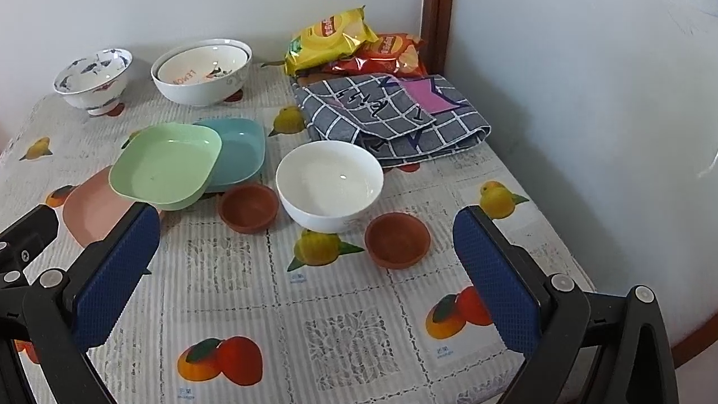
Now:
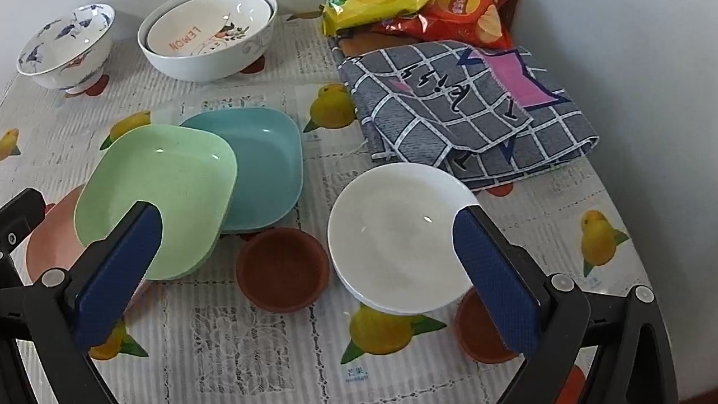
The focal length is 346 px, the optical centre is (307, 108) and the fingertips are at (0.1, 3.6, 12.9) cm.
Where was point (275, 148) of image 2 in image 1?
[247, 144]
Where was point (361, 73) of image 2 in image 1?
[306, 94]
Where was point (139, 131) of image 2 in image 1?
[154, 129]
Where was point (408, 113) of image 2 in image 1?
[335, 114]
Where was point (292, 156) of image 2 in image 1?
[258, 147]
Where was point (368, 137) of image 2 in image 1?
[311, 136]
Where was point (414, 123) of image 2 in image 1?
[337, 119]
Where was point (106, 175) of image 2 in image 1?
[131, 155]
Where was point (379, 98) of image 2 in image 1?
[317, 108]
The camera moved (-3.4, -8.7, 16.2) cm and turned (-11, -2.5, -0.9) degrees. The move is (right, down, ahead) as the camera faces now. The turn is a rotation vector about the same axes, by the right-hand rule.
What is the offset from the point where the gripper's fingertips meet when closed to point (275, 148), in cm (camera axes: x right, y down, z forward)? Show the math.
In image 1: (247, 144)
Lens distortion: small
Corrected for the turn = (247, 144) rotated by (11, 2.5, 0.9) degrees = (263, 77)
Parallax in y = 77 − 148 = -71 px
Pixels from centre = 77 − 108 = -31 px
Depth = (focal length × move down − pixels from centre × move ahead) ÷ parallax = (346 × (-8.7) − (-31) × 16.2) ÷ (-71) = (-3010.2 − (-502.2)) ÷ (-71) = -2508 ÷ (-71) = 35.3 cm
Right of the camera = (x − centre x) × depth ÷ focal length = (275 − 307) × 35.3 ÷ 346 = -3.3 cm
Down from the camera = (y − centre y) × depth ÷ focal length = (148 − 108) × 35.3 ÷ 346 = 4.1 cm
From the fingertips = (right, down, depth) − fingertips = (-3.3, 4.1, 35.3) − (0.1, 3.6, 12.9) = (-3.4, 0.5, 22.4) cm
If I closed now, would that point be between the fingertips? no
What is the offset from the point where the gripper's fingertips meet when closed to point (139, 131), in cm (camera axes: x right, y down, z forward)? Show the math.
In image 1: (154, 129)
Lens distortion: noticeable, but triangulation still works here
Corrected for the turn = (154, 129) rotated by (11, 2.5, 0.9) degrees = (171, 60)
Parallax in y = 60 − 131 = -71 px
Pixels from centre = 60 − 108 = -48 px
Depth = (focal length × move down − pixels from centre × move ahead) ÷ parallax = (346 × (-8.7) − (-48) × 16.2) ÷ (-71) = (-3010.2 − (-777.6)) ÷ (-71) = -2232.6 ÷ (-71) = 31.4 cm
Right of the camera ≈ -16.7 cm
Down from the camera ≈ 2.3 cm
From the fingertips = (right, down, depth) − fingertips = (-16.7, 2.3, 31.4) − (0.1, 3.6, 12.9) = (-16.8, -1.3, 18.5) cm
If I closed now, would that point be between the fingertips? no
